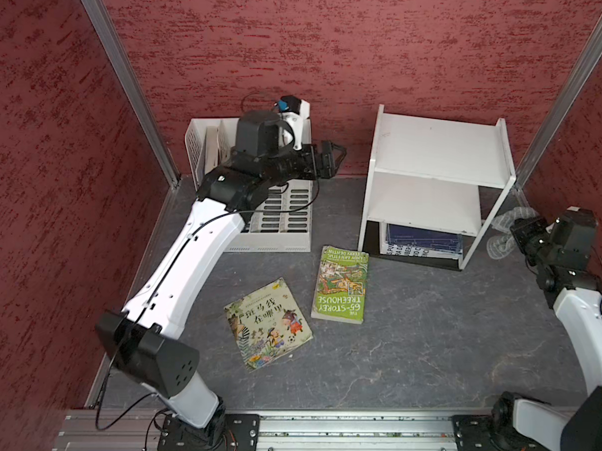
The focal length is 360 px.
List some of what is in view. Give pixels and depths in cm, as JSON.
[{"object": "blue book under shelf", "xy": [403, 239], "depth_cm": 97.6}, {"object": "green Treehouse book", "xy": [341, 292], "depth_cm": 93.4}]
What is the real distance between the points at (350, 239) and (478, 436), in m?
0.560
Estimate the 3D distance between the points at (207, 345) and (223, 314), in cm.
8.0
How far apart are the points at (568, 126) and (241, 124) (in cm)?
96.0
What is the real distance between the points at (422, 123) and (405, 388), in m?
0.622
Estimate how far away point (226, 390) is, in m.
0.811
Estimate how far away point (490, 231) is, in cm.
84.8
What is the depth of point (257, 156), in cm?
53.7
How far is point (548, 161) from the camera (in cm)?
112.3
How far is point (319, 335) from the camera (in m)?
0.893
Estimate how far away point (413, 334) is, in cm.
89.7
